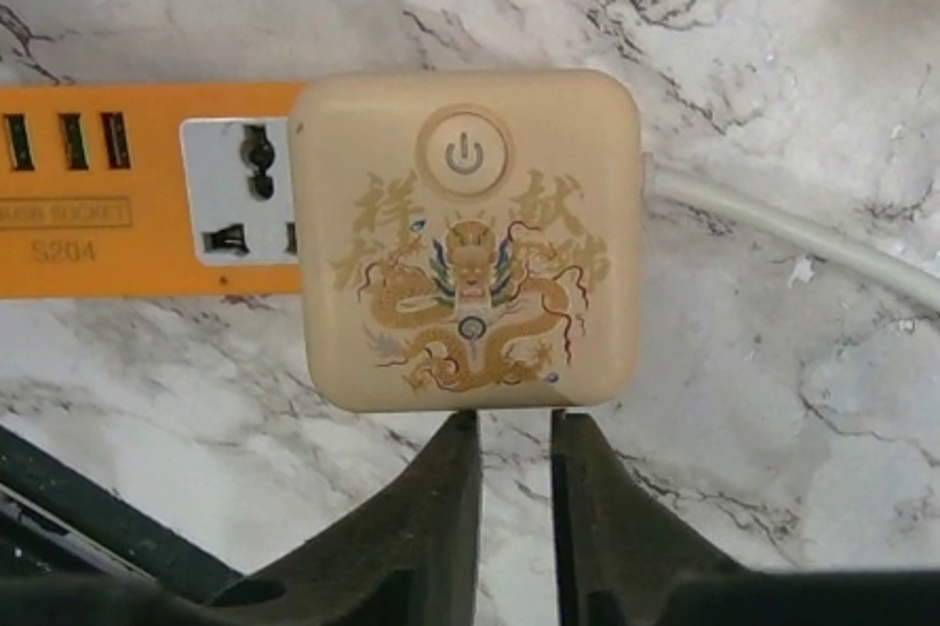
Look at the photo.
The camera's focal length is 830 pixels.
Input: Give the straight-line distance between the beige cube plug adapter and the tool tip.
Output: 45 millimetres
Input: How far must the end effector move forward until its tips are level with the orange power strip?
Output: 65 millimetres
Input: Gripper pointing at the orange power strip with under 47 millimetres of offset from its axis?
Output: No
